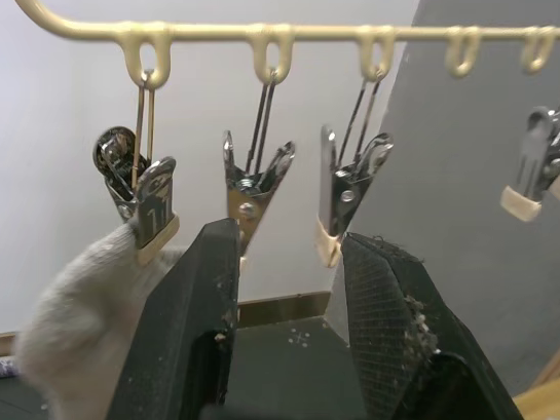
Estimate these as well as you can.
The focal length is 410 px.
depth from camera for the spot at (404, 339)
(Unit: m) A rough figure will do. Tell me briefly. The estimated depth of the spot at (404, 339) from the camera is 0.07 m.
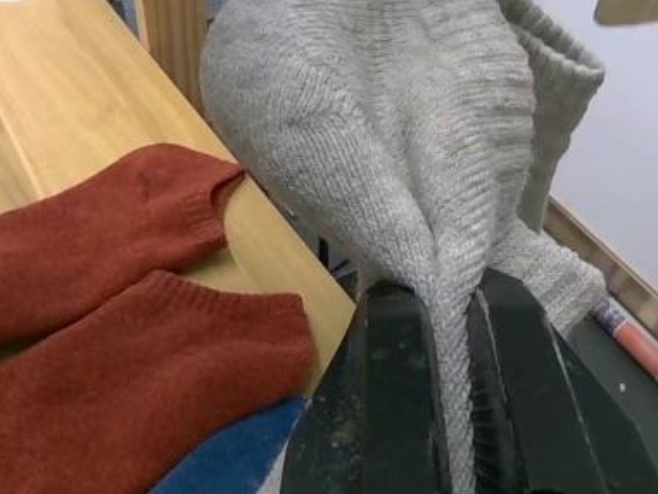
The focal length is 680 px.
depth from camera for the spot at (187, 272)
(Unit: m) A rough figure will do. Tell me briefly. The estimated depth of the spot at (187, 272) from the camera is 0.34 m.
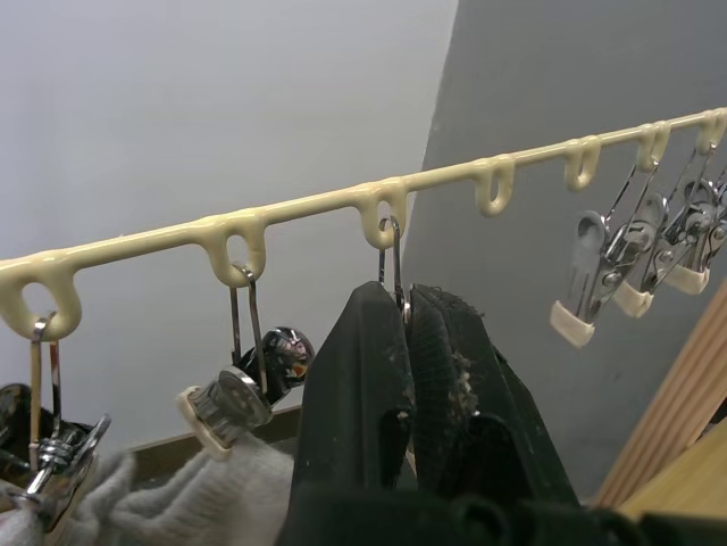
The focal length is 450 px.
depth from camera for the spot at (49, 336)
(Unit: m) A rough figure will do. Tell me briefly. The estimated depth of the spot at (49, 336) from the camera is 0.11 m.
